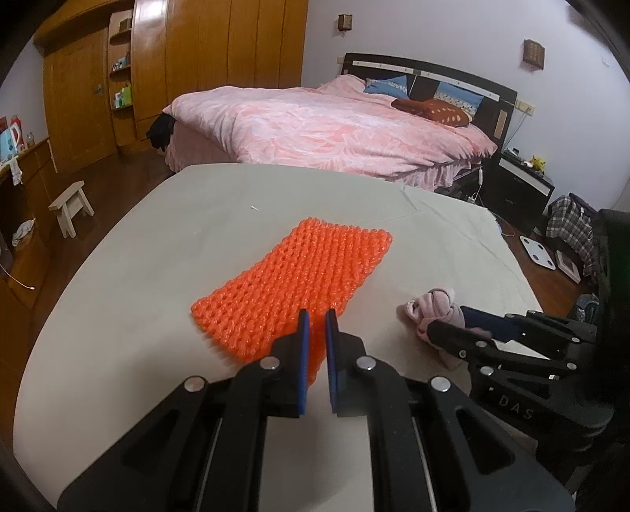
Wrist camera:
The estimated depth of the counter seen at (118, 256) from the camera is 0.21 metres.
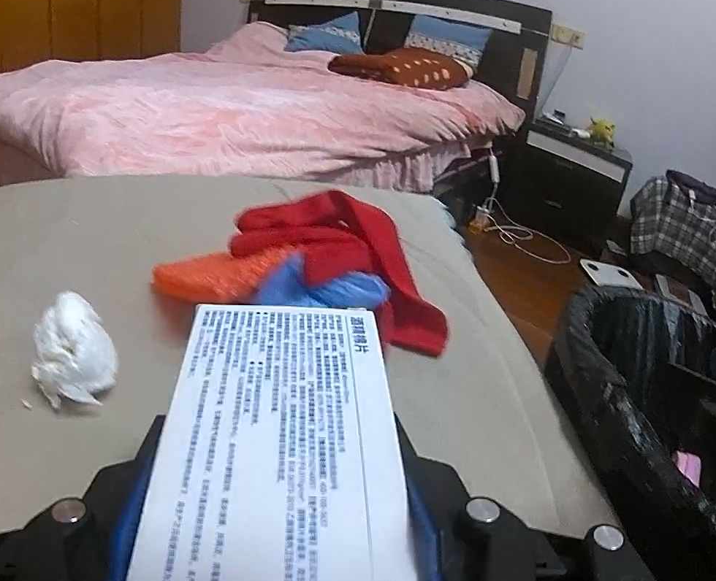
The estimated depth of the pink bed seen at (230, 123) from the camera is 0.74 metres.
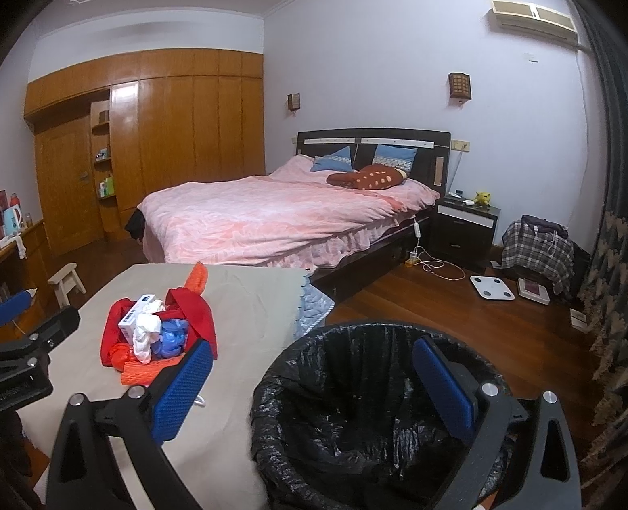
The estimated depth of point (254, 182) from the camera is 2.14 metres.
